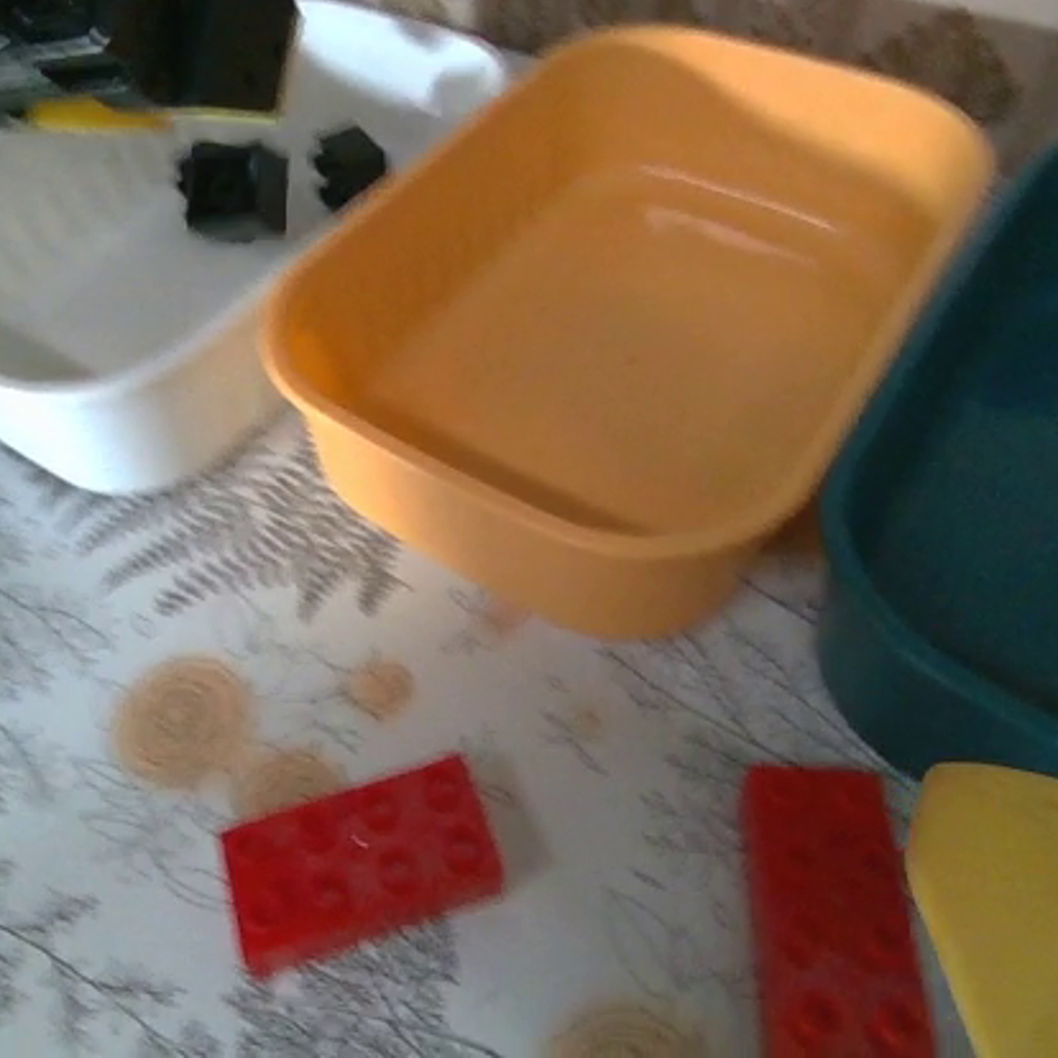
Which would need a smaller patch of clear table to be put down, the red lego near [361, 862] or the orange container near [629, 320]?
the red lego
If a label said the red lego near [361, 862] is longer than the orange container near [629, 320], would the label be inaccurate?
yes
Were the teal container near [1051, 474] exchanged with an item placed at the very middle of the picture, in which direction, right or left, would the item be carried?
right
